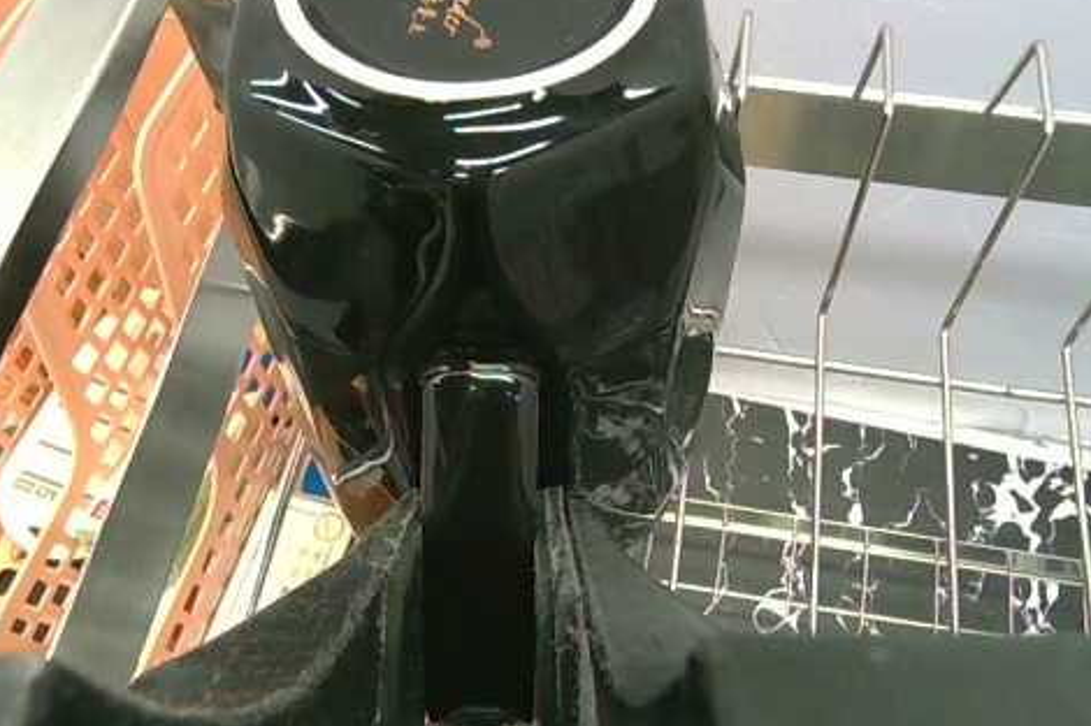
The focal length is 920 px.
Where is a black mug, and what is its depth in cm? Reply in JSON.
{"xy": [486, 154], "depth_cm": 10.5}
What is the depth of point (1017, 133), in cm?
21.2
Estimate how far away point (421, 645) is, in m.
0.118
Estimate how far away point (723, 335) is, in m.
0.580
